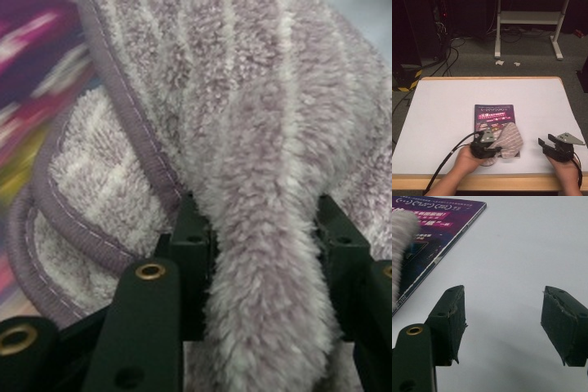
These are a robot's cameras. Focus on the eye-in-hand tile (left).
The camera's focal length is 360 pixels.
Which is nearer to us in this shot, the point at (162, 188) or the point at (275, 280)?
The point at (275, 280)

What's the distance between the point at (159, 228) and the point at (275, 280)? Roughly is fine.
0.05 m

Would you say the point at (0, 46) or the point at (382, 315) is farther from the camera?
The point at (0, 46)

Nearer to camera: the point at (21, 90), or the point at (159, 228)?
The point at (159, 228)

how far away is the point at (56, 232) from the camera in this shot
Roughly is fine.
0.11 m

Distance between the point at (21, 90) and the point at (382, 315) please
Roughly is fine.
0.17 m

